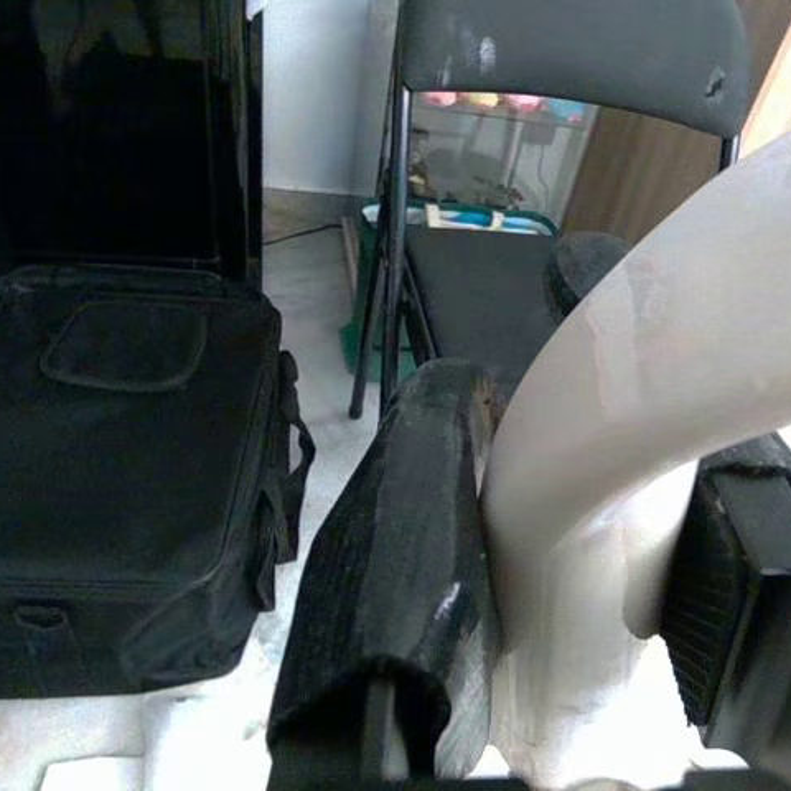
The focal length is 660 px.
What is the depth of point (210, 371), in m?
0.82
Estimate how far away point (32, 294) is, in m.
0.86
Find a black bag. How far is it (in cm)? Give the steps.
Location: (119, 346)
Edges: (128, 267), (128, 691)
Span in pixels = 691 - 267 = 424 px
True span: about 54.8 cm
Depth = focal length * true span / span in pixels = 660 * 54.8 / 424 = 85.3 cm
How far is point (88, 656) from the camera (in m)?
0.66
